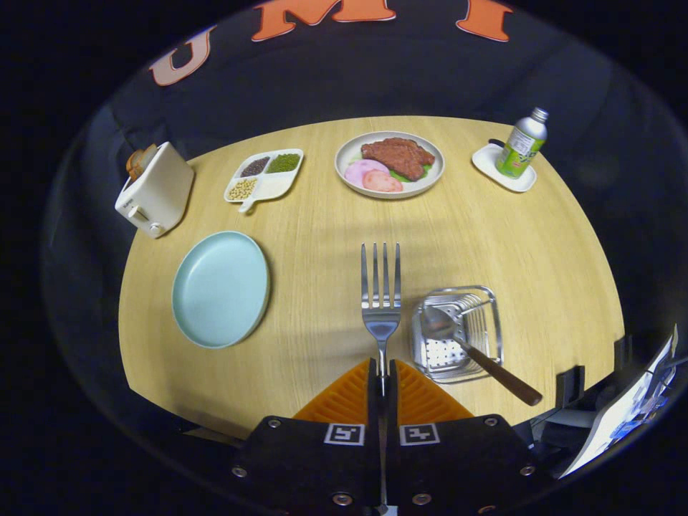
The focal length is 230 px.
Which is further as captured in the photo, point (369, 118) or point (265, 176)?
point (369, 118)

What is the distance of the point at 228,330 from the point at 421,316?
27.9 cm

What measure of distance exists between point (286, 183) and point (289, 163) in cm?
6.7

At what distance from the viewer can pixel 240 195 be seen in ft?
1.42

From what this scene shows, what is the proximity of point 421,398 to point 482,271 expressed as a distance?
0.27 metres

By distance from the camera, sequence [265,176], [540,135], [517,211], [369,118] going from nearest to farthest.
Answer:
1. [540,135]
2. [517,211]
3. [265,176]
4. [369,118]

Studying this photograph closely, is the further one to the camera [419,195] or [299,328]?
[419,195]

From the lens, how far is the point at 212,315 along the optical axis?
329mm

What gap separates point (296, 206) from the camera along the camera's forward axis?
0.40 meters

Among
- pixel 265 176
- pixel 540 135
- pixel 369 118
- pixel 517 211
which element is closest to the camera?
pixel 540 135

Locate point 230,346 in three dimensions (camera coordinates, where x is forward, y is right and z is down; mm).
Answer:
(312, -184, 152)

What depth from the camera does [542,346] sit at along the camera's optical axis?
226 mm

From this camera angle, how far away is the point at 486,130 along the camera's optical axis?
1.450 feet

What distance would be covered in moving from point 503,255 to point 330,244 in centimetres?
26.8

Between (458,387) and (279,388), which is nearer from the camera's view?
(458,387)

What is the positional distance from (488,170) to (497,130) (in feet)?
0.79

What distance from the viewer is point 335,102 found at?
0.50 metres

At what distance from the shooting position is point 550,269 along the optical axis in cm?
27.0

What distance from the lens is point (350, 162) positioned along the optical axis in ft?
1.39

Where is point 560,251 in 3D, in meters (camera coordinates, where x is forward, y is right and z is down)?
(0.278, 0.371, -0.019)

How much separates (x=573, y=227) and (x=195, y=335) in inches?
28.46

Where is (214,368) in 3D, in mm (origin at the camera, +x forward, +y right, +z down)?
(301, -222, 198)

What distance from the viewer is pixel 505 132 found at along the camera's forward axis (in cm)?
43.2
